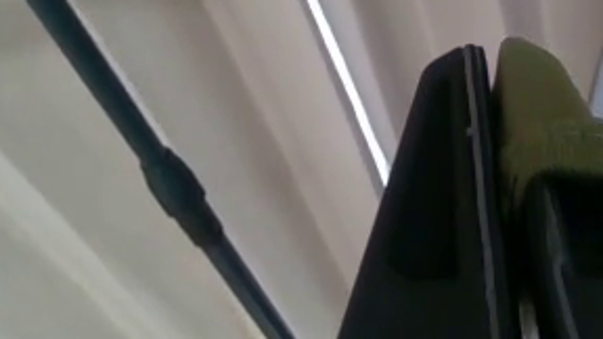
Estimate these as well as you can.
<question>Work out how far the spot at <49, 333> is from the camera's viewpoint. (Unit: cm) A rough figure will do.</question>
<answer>110</answer>
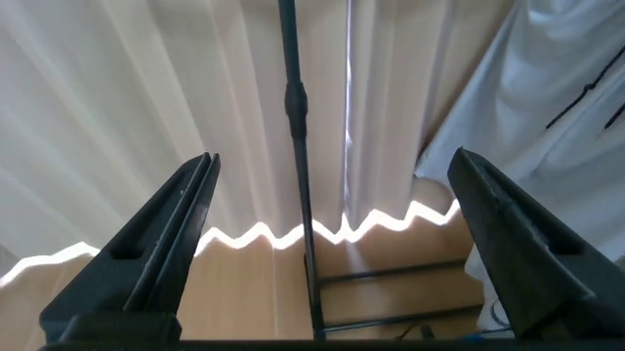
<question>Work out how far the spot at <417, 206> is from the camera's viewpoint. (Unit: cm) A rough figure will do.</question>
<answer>116</answer>
